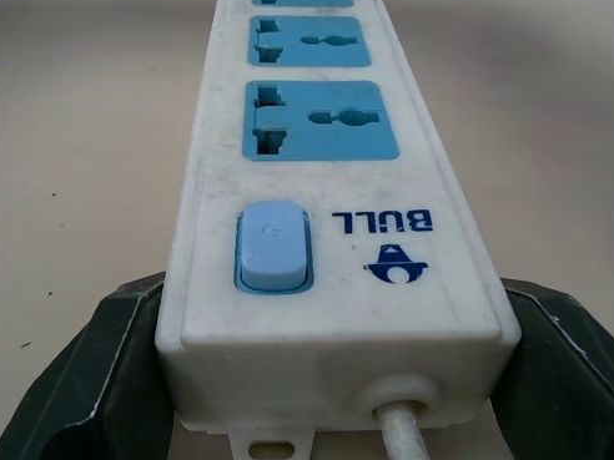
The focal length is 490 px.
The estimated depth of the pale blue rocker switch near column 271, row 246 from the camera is 7.6 cm.
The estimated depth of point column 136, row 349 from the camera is 6.7 cm.
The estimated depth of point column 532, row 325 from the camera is 7.3 cm.
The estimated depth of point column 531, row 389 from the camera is 7.3 cm.
